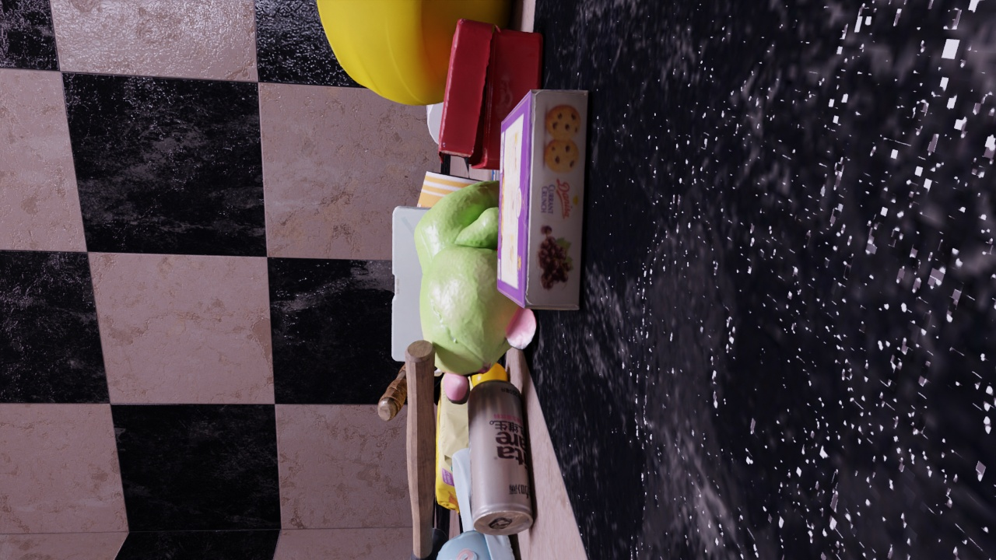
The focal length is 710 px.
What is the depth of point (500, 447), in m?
0.636
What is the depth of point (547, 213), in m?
0.511
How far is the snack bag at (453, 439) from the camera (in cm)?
102.7
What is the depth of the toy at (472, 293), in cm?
69.0
